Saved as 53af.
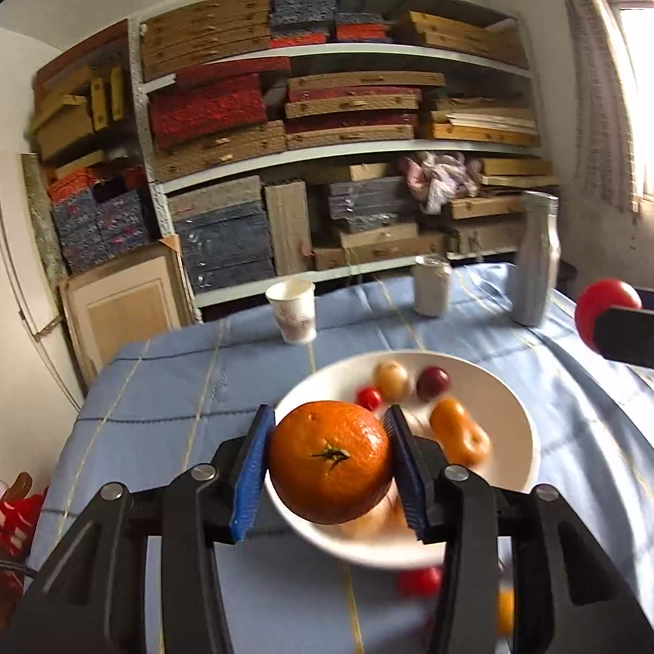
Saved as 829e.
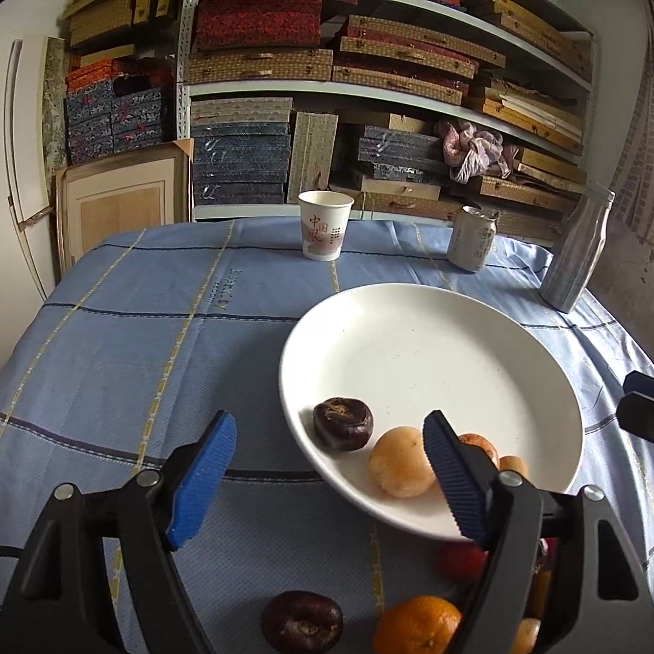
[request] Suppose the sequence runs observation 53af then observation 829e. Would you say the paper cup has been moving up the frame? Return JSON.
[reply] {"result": "yes"}
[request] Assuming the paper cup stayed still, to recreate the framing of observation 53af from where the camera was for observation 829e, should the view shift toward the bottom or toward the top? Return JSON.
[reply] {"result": "toward the top"}
